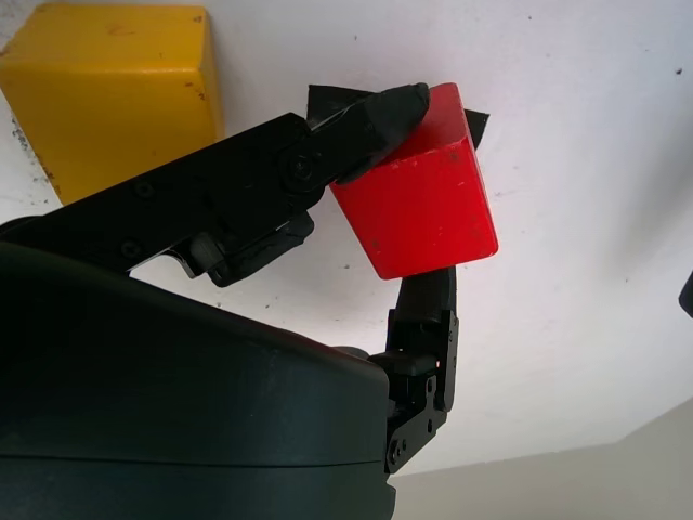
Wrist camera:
What's the z-distance of pixel (565, 286) from the camera, in cm?
Pixel (565, 286) lies at roughly 33.4 cm from the camera.
Could you estimate how far pixel (589, 425) is from the camera, in cm?
In this image, the depth of pixel (589, 425) is roughly 64.4 cm.
How much farther from the viewer is pixel (604, 408) than pixel (576, 166), in cm?
Pixel (604, 408) sits deeper in the scene than pixel (576, 166), by 36.1 cm.
So which is further, pixel (221, 403) or pixel (331, 255)?
From the camera's viewpoint, the farther of pixel (221, 403) and pixel (331, 255) is pixel (331, 255).
Tell me how far into the scene pixel (310, 75) sits, measured from the camera. In cm, please.
Pixel (310, 75) is at a depth of 16.6 cm.
What is the direct line distance between pixel (221, 403) and pixel (589, 425), in cm?
In the real scene, pixel (221, 403) and pixel (589, 425) are separated by 73.2 cm, point to point.
